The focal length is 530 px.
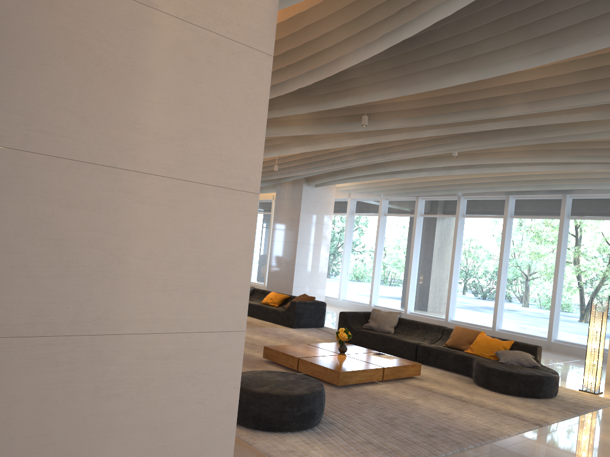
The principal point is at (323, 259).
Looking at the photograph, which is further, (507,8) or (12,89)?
(507,8)

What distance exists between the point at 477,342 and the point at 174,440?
22.4 ft

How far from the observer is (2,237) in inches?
68.2

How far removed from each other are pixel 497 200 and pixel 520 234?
1.09 metres

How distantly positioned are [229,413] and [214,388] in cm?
15

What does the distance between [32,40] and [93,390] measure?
4.06 ft

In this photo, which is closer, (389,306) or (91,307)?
(91,307)

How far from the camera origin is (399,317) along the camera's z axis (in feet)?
32.7

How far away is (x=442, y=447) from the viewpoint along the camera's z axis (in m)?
4.75

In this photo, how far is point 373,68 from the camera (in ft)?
19.7

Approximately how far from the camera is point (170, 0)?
2.05m

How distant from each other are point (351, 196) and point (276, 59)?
1093cm

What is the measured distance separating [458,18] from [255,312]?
8446 mm

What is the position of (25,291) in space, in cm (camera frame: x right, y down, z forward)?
(-101, 11, 179)

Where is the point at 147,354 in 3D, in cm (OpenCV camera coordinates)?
(-70, 38, 209)

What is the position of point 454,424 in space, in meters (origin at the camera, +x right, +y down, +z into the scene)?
(1.36, 1.72, 5.47)

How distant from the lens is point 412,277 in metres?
14.9

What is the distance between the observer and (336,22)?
4.92 metres

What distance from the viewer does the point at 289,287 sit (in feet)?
49.1

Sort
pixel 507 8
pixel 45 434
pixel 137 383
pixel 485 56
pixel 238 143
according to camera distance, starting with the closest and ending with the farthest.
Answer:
pixel 45 434 → pixel 137 383 → pixel 238 143 → pixel 507 8 → pixel 485 56

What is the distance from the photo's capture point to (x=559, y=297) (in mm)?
11903

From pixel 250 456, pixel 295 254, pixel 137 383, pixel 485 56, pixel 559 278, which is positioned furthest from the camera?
pixel 295 254

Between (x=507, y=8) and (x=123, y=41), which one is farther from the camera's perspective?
(x=507, y=8)
